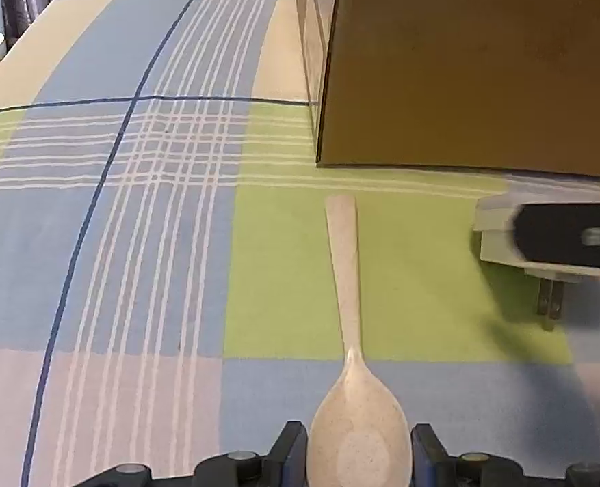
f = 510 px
Checking: how far is the beige speckled spoon at (345, 285) from my camera right now?
Answer: 0.212 m
Let me know whether the surface at (31, 294) is farther from the camera than 0.09 m.
Answer: yes
The cardboard box at (542, 67) is it farther from camera than the surface at (507, 442)?
Answer: yes
Give the depth of the surface at (390, 234) relative to the camera.
Answer: 0.235 m
Between the surface at (93, 184) and the surface at (176, 81), which is at greater depth?
Answer: the surface at (176, 81)
Can you tell me whether the surface at (284, 143) or the surface at (595, 340) is closer to the camera?
Answer: the surface at (595, 340)
Using depth, how far is the cardboard box at (542, 67) from the surface at (390, 234)?
Answer: 0.111 m
